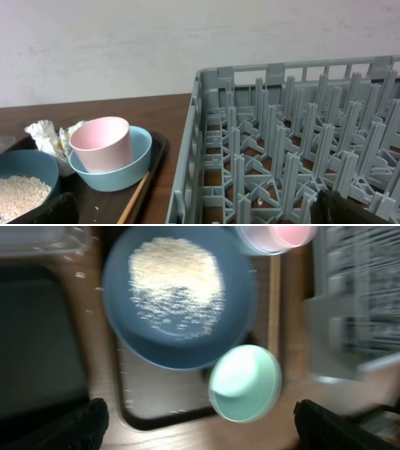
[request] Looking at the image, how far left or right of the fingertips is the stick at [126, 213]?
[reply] 8.0cm to the left to line up with the stick at [126, 213].
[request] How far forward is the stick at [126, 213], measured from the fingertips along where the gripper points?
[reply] Approximately 14.9cm.
